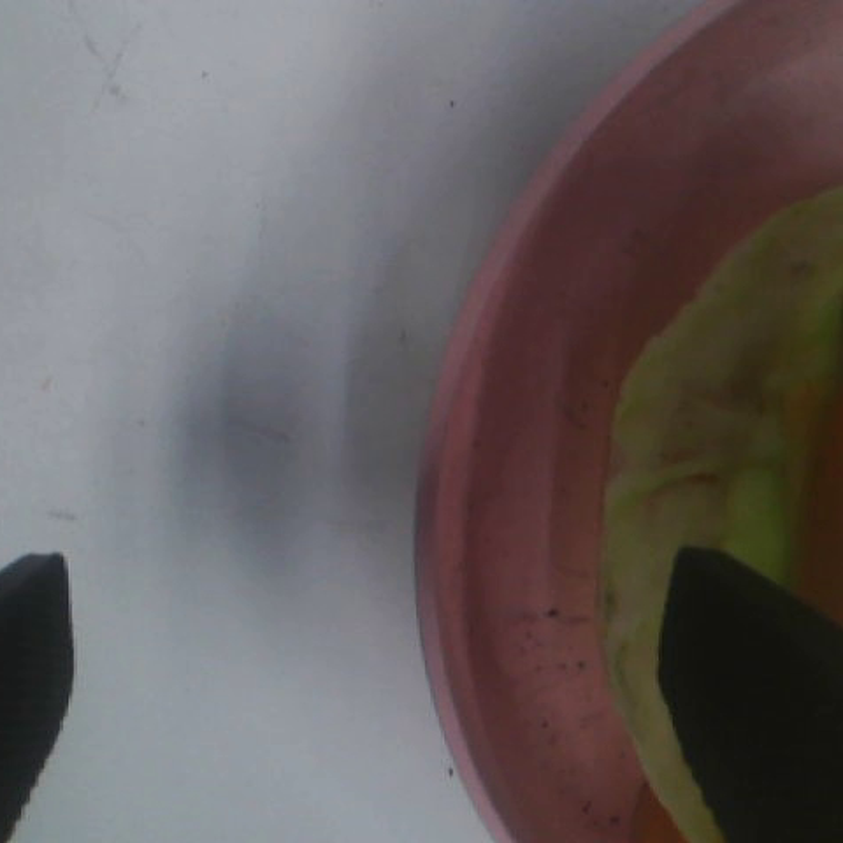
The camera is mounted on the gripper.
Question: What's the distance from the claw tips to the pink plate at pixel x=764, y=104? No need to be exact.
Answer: Roughly 0.12 metres.

